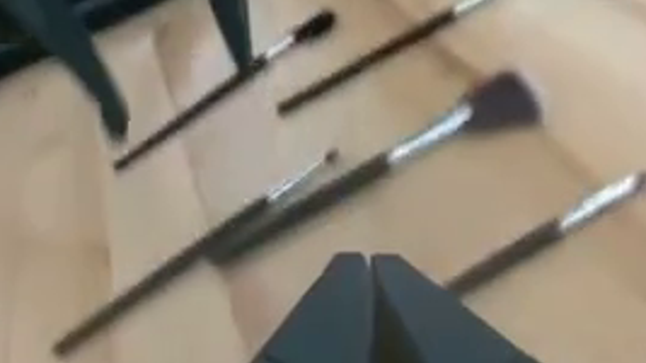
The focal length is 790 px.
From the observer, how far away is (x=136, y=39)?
52.3 cm

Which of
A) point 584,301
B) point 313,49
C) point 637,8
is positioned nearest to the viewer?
point 584,301

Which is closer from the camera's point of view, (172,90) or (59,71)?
(172,90)

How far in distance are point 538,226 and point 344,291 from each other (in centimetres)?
19.4

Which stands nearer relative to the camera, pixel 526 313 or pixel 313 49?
pixel 526 313

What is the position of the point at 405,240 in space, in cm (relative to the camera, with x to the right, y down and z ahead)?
(2.9, 2.1, 28.7)

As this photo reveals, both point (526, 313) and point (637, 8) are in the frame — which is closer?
point (526, 313)

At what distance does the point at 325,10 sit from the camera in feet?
1.479

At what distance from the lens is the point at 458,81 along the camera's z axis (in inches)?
13.93

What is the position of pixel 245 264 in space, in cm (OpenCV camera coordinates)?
(-3.1, 3.2, 30.7)

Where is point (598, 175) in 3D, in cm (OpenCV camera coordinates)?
(9.7, -0.2, 28.0)

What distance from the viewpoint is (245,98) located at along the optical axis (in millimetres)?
409

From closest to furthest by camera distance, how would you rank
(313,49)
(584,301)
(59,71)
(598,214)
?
(584,301), (598,214), (313,49), (59,71)

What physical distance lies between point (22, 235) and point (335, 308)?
330mm

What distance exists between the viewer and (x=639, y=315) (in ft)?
0.756

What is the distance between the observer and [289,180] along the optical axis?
1.114ft

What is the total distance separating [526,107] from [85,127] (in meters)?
0.254

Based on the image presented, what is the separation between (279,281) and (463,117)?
0.345 ft

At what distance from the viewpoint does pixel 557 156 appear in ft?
0.967

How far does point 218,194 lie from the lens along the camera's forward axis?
35.1cm

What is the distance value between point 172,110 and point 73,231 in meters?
0.093

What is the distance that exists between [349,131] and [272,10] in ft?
0.527

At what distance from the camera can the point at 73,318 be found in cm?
31.9
